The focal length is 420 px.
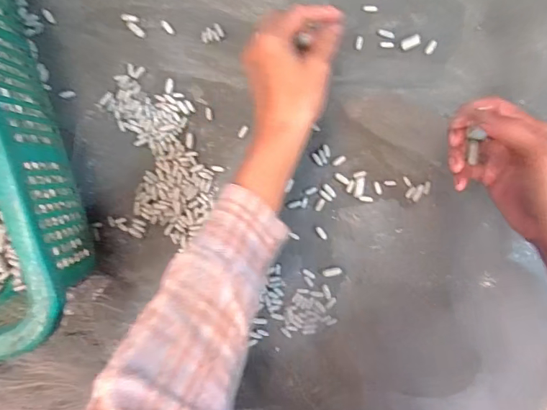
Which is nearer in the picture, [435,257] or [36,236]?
[36,236]

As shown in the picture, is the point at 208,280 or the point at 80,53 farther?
the point at 80,53

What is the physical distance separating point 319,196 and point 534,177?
0.196 metres

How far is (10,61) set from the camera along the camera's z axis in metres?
0.368

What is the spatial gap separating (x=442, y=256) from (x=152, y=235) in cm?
28.5

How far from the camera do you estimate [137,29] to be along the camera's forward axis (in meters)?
0.407

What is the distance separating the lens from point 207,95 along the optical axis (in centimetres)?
41.5

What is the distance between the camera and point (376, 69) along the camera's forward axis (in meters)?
0.400

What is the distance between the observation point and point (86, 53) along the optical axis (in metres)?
0.416

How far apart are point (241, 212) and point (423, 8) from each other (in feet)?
0.909

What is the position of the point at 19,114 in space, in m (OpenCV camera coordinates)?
(-0.202, -0.073, 0.361)

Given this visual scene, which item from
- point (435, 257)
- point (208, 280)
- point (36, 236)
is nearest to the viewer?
point (208, 280)

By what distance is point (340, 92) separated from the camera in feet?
1.322

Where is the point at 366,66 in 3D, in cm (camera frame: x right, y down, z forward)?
(9.1, -13.5, 40.0)

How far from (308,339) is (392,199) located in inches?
6.54

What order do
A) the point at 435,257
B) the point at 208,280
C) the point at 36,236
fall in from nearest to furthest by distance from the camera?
the point at 208,280
the point at 36,236
the point at 435,257

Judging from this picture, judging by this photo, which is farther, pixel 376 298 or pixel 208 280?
pixel 376 298

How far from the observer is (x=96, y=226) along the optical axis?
426 mm

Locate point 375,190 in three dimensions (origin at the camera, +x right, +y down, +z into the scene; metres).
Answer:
(0.102, -0.015, 0.410)

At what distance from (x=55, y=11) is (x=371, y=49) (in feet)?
0.978

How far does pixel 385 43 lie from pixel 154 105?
0.230 m

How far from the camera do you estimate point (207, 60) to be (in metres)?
0.410

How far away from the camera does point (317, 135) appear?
1.346 feet
